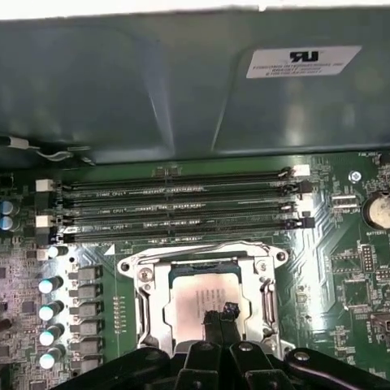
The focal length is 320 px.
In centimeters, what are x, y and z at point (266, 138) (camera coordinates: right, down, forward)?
(3.9, -3.1, 17.5)

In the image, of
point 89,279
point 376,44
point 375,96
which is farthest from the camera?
point 89,279

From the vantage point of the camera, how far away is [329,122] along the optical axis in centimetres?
15.2

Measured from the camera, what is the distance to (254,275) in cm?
18.9

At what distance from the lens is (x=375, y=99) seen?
4.99 inches

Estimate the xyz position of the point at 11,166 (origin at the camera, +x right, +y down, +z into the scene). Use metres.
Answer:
(-0.111, -0.017, 0.195)

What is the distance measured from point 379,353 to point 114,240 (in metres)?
0.175

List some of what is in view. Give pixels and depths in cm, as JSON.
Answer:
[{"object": "motherboard socket", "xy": [202, 305], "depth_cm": 18.5}]

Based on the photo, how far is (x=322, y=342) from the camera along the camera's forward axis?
0.191 metres

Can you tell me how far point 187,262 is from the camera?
18.9 cm

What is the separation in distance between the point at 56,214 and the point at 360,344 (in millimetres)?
197

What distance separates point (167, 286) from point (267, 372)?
101mm

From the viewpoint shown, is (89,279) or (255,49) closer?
(255,49)

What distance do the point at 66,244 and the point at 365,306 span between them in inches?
7.34

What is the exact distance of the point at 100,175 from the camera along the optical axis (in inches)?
7.89

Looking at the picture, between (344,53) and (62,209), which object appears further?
(62,209)

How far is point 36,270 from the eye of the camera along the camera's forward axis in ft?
0.633

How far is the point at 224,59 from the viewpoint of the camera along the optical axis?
3.56 inches
